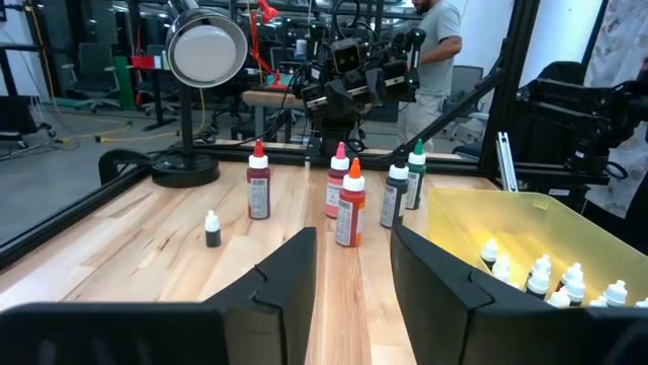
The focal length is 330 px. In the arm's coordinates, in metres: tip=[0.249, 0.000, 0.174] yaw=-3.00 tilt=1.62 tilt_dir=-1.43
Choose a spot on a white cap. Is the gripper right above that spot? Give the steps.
White cap: at (615, 293)
Spot straight below the gripper: below the picture
Gap right in the picture: about 0.247 m
Gap up in the picture: about 0.143 m
Picture right, in the arm's axes = (cos(yaw), sin(yaw)) = (cos(-3.00), sin(-3.00)) = (-0.990, -0.141)
Picture up, in the arm's axes = (-sin(yaw), cos(yaw)) = (0.141, -0.990)
Move = gap right * picture right + gap up * picture up = 0.247 * (-0.990, -0.141) + 0.143 * (0.141, -0.990) = (-0.224, -0.176) m
New position = tip + move = (0.249, 0.000) + (-0.224, -0.176) = (0.025, -0.176) m
Length of the move = sqrt((-0.224)^2 + (-0.176)^2) = 0.285 m
Lined up (within 0.02 m)? 0.285 >= 0.02, so no
